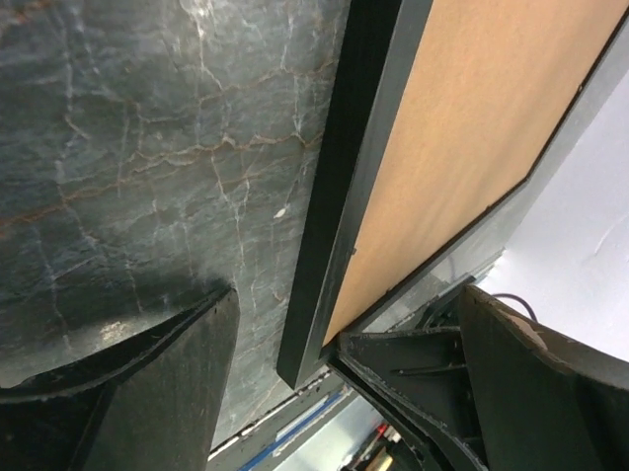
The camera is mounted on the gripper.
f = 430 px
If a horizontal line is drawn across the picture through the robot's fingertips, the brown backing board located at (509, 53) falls above it.
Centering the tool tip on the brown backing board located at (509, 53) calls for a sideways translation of 7.7 cm right.
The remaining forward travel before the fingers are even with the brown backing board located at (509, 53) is 11.4 cm.
